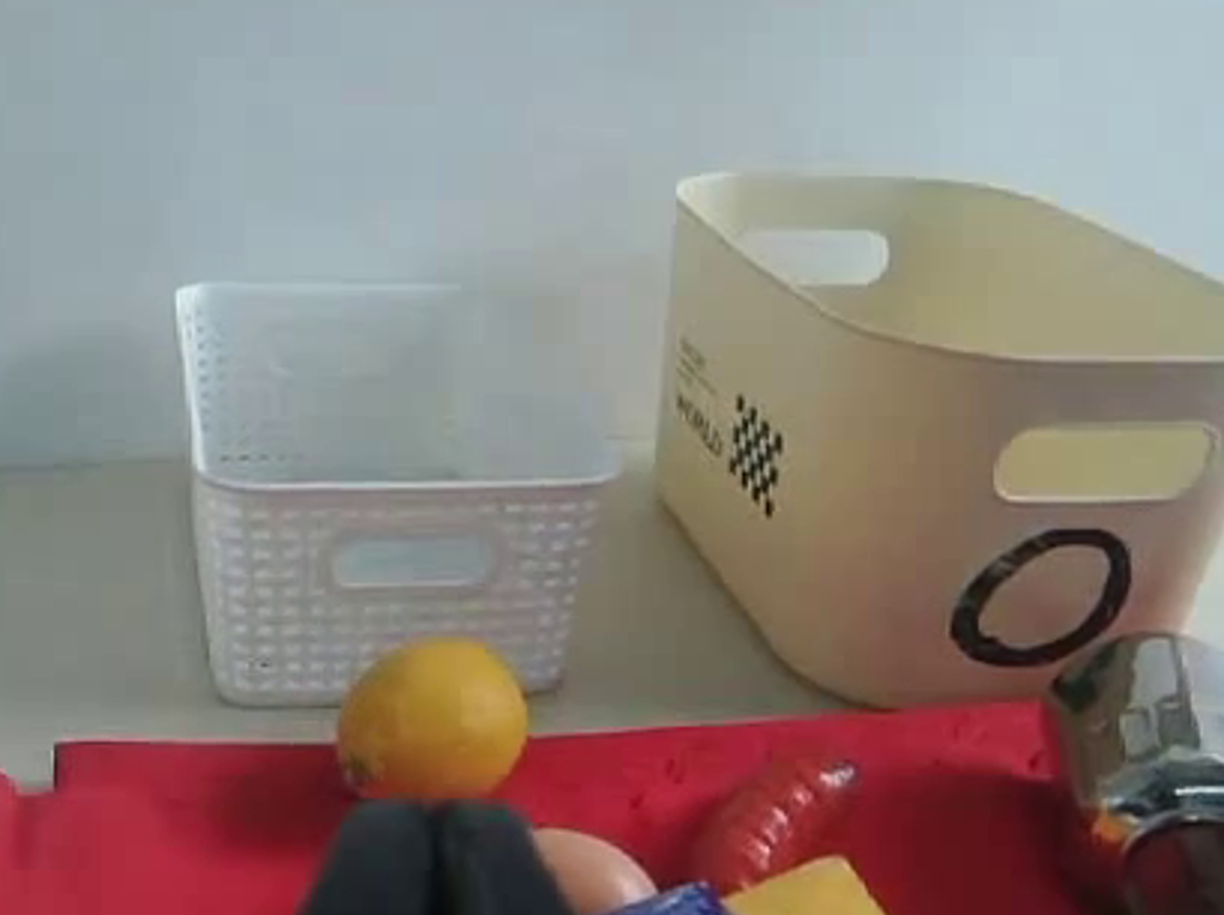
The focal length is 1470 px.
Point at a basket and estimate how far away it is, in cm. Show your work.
Position in the image: (447, 530)
Endpoints: (192, 499), (613, 470)
Size in the image = √((613 − 192)² + (499 − 470)²) = 422 px
True size ≈ 15.4 cm
Distance = focal length × true size ÷ size in the image = 1470 × 15.4 ÷ 422 = 53.6 cm
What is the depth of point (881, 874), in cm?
44.7
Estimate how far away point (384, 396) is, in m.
0.685
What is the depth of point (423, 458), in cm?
70.3
